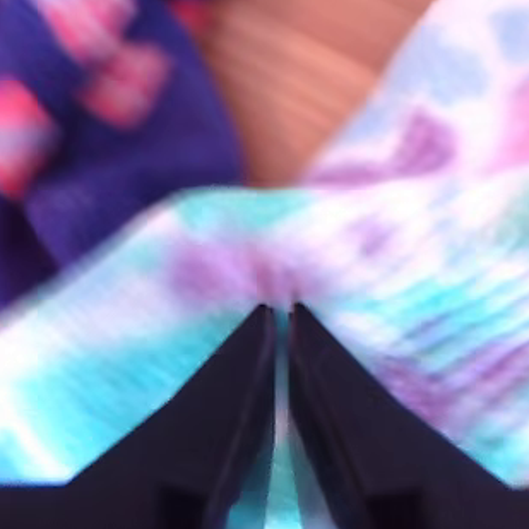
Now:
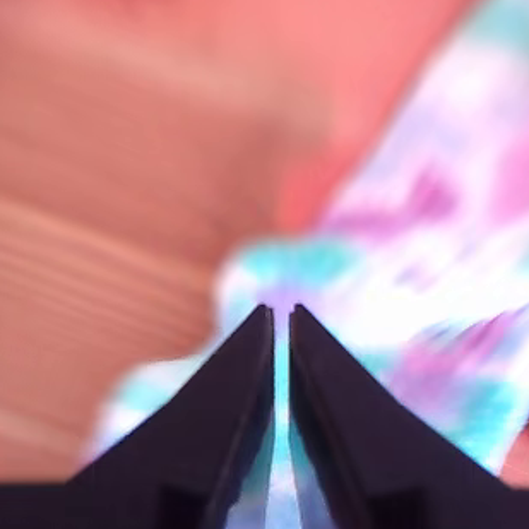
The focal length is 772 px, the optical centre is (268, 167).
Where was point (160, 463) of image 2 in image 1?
on the gripper
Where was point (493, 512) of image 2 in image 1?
on the gripper
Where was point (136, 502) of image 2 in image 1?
on the gripper
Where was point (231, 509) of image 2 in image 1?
on the gripper
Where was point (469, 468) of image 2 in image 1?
on the gripper
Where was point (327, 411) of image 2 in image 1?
on the gripper
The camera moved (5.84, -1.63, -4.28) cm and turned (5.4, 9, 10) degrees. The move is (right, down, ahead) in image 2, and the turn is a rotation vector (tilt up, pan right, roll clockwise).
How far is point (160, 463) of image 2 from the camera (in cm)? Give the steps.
Same point in image 1: it moves with the camera, so can't triangulate
Depth ≈ 8.1 cm
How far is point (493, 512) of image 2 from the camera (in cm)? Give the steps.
Same point in image 1: it moves with the camera, so can't triangulate
Depth ≈ 5.5 cm
